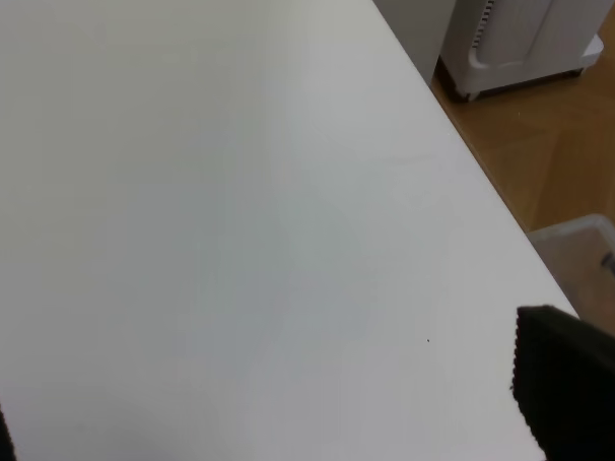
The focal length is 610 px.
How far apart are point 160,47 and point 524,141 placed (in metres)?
0.834

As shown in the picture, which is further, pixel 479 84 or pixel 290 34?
pixel 479 84

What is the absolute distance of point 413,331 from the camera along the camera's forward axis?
359 millimetres

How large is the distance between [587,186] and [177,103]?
2.888 feet

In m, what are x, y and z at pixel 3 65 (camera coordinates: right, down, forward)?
(-0.230, -0.125, 0.466)

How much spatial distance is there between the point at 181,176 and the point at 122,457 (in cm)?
17.9

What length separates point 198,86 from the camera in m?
0.450

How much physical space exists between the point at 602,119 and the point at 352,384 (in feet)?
3.331

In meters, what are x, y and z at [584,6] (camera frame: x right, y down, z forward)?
(0.455, -0.368, 1.025)

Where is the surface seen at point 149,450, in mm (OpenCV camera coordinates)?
(-86, 119, 332)

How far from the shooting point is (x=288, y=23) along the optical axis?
0.483 metres

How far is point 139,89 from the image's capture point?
1.475 ft

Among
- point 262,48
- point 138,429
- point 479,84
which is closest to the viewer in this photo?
point 138,429

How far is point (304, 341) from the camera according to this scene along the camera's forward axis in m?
0.357

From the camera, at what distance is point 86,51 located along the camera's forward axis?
47.1 cm

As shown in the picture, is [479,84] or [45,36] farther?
[479,84]

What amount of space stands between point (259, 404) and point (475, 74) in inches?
34.83

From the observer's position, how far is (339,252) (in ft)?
1.262

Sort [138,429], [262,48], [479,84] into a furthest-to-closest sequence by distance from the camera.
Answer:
1. [479,84]
2. [262,48]
3. [138,429]

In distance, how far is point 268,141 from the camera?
16.72 inches

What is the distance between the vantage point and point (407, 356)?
1.152 feet

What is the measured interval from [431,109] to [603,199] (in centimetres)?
77.3

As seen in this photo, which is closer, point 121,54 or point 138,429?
point 138,429
